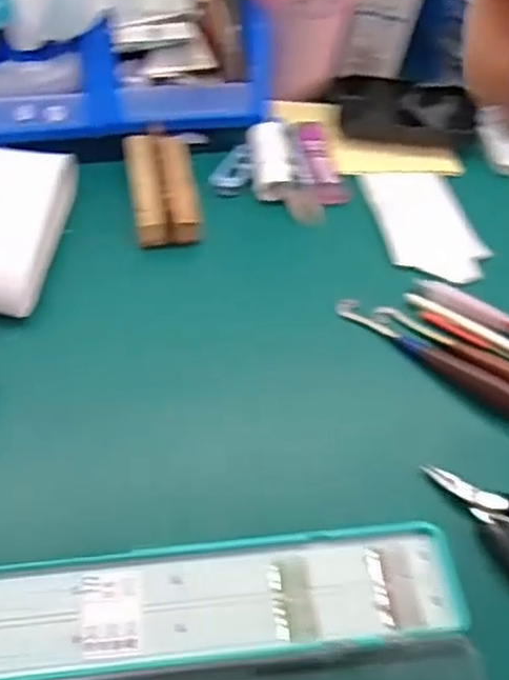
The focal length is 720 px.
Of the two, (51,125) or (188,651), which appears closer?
(188,651)

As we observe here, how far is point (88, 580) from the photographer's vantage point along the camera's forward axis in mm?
352

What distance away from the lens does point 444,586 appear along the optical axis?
0.37m

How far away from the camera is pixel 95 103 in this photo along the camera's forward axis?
0.50m

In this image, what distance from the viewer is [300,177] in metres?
0.53

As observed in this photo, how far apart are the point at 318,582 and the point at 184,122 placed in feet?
1.07

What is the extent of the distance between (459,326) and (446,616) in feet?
0.61

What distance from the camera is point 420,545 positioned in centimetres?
38.2

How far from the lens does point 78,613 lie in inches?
13.50

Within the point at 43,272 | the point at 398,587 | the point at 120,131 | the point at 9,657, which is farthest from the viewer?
the point at 120,131

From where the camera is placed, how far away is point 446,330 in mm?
474

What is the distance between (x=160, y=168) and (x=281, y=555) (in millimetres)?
275

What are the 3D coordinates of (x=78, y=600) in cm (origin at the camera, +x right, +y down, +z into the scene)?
(-8.6, 12.7, 34.6)

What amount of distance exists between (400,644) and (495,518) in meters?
0.09

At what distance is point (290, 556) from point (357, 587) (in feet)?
0.12

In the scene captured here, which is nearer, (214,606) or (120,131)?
(214,606)

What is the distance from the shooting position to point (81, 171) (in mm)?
508

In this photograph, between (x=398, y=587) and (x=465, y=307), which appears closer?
(x=398, y=587)

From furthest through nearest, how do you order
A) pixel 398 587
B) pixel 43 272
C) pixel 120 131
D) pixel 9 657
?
1. pixel 120 131
2. pixel 43 272
3. pixel 398 587
4. pixel 9 657

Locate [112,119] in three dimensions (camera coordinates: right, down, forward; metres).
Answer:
(-0.101, -0.155, 0.505)

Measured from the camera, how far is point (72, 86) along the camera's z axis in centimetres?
50.2

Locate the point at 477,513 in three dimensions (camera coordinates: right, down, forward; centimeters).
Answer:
(11.9, 9.3, 39.7)
